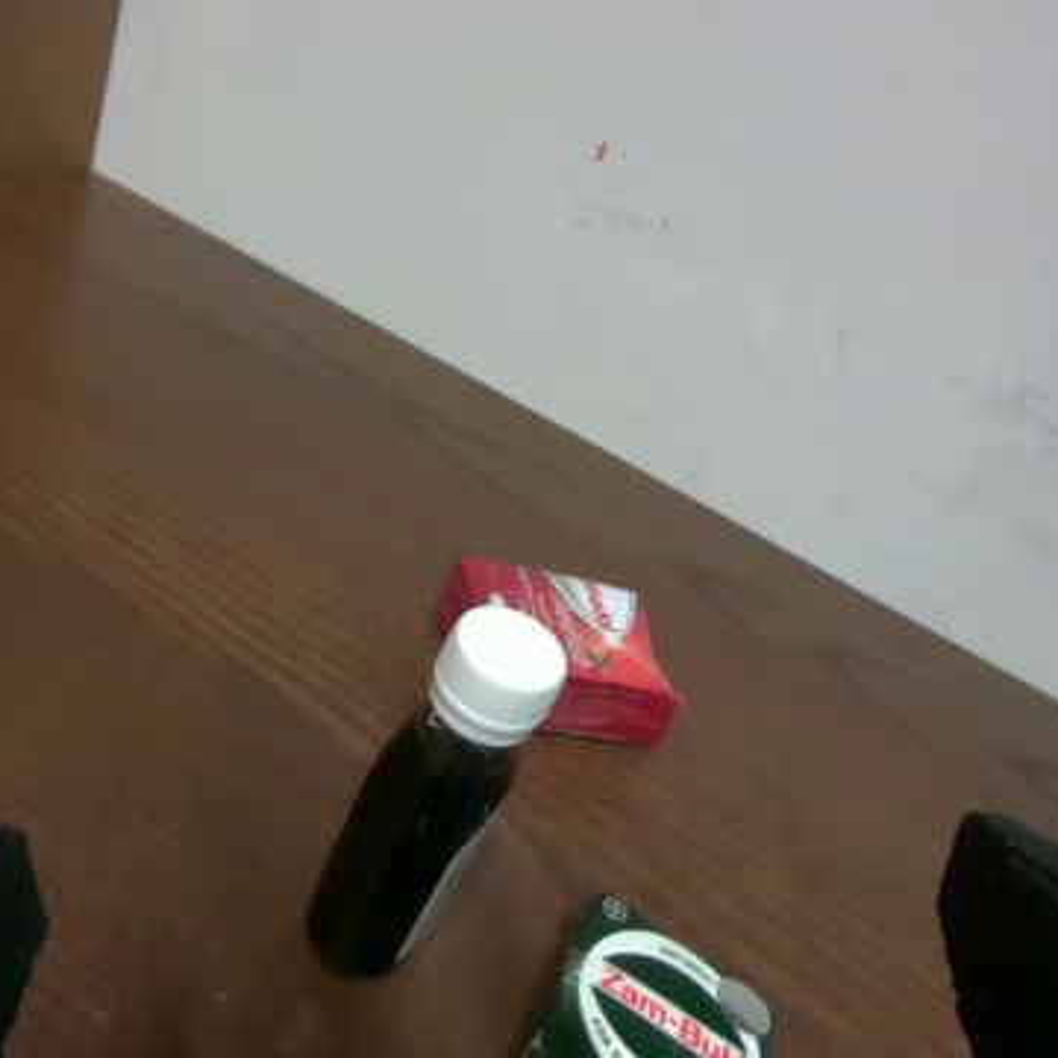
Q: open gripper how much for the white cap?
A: 2.9 cm.
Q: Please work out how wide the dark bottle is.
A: 3.1 cm.
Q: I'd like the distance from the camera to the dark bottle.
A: 22.9 cm.
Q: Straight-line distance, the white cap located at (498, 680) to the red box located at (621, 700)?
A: 16.9 cm.
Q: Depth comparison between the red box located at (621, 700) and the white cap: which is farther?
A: The red box.
